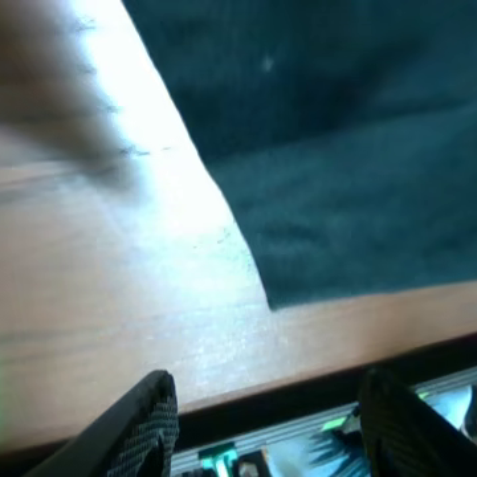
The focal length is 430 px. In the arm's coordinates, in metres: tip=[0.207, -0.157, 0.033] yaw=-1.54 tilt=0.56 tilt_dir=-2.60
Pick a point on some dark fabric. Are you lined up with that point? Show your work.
Dark fabric: at (427, 133)
Going straight down, the gripper lands at: (220, 234)
Offset right in the image ~ 0.056 m
Offset up in the image ~ 0.024 m
Image right, in the arm's axes = (cos(yaw), sin(yaw)) = (cos(-1.54), sin(-1.54)) = (0.031, -1.000)
Image up, in the arm's axes = (-sin(yaw), cos(yaw)) = (1.000, 0.031)
Move = offset right * image right + offset up * image up = 0.056 * (0.031, -1.000) + 0.024 * (1.000, 0.031) = (0.026, -0.055) m
Target = tip + move = (0.207, -0.157) + (0.026, -0.055) = (0.233, -0.212) m
Length of the move = sqrt(0.026**2 + (-0.055)**2) = 0.061 m
Lined up (within 0.02 m)? 0.061 >= 0.02, so no
